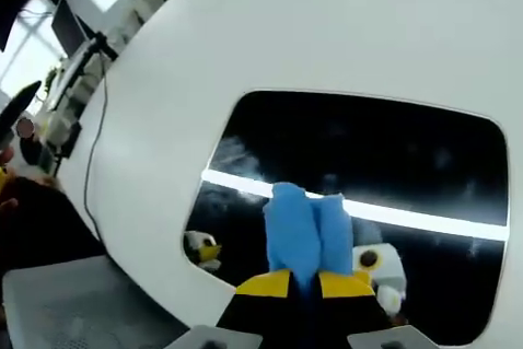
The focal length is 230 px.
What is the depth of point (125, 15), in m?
2.86
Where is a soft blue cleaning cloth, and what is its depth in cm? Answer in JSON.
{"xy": [308, 231], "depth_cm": 11.0}
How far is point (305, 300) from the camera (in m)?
0.09
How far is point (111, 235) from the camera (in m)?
0.21
